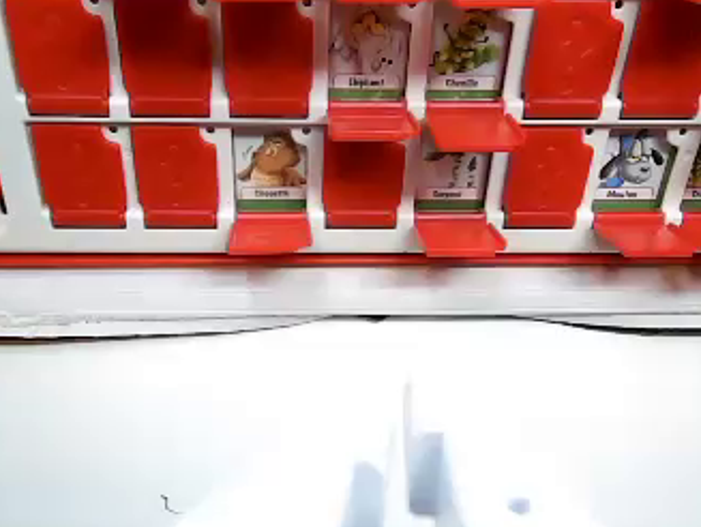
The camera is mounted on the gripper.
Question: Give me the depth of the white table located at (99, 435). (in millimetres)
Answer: The camera is 270 mm from the white table located at (99, 435).

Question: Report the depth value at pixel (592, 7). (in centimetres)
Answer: The camera is 23.8 cm from pixel (592, 7).

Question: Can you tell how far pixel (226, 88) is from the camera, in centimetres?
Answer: 24.2 cm.

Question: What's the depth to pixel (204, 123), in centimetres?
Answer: Its depth is about 24.7 cm.

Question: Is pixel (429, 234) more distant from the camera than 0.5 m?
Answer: No.

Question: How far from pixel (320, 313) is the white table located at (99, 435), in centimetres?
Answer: My estimate is 9.5 cm.

